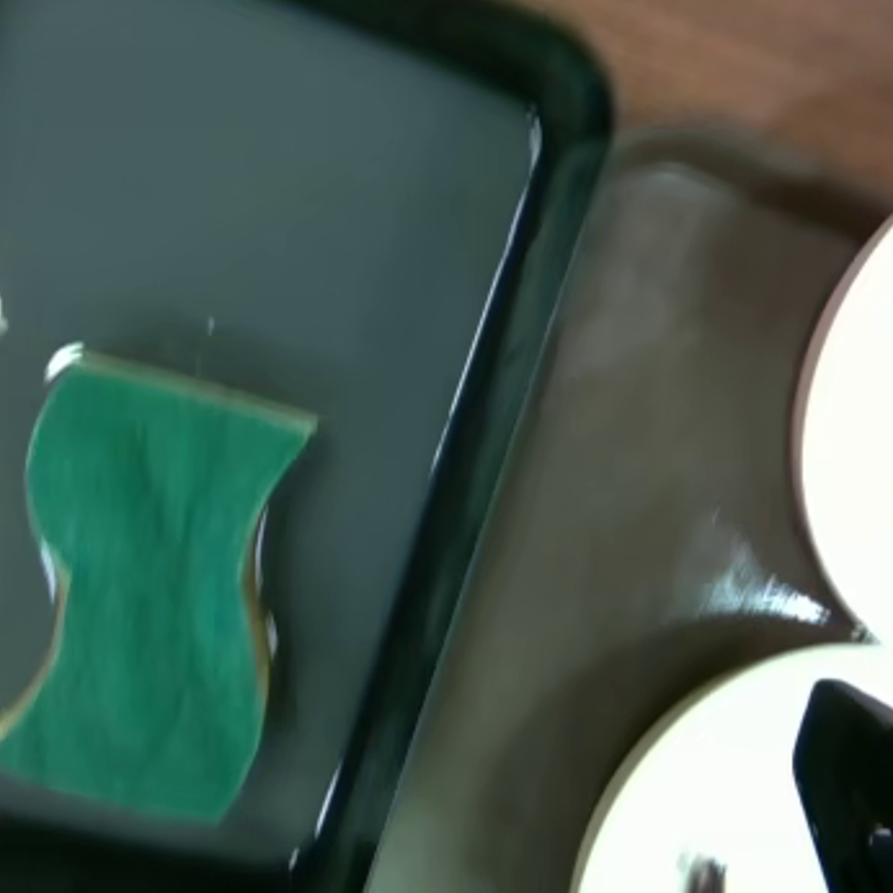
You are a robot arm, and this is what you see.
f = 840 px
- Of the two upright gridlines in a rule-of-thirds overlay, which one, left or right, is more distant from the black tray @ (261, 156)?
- right
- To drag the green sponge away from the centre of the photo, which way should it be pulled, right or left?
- left
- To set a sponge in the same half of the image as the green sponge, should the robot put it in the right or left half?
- left
